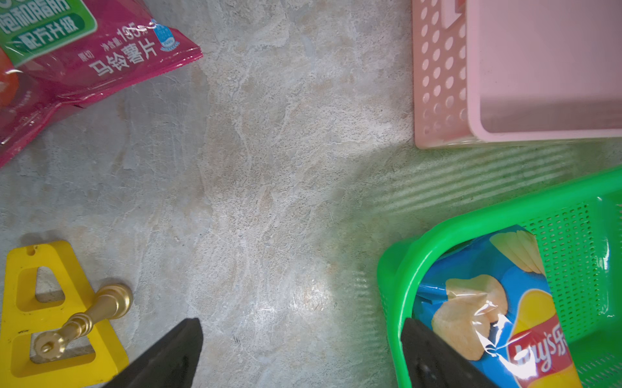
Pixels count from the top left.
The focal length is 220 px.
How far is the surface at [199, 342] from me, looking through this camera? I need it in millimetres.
92 mm

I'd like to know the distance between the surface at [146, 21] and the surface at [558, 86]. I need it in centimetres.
42.0 cm

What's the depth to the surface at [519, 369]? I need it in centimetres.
16.0 cm

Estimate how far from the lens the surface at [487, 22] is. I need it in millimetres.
237 mm

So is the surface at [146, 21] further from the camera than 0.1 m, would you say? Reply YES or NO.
YES

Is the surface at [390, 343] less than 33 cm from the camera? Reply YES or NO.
YES

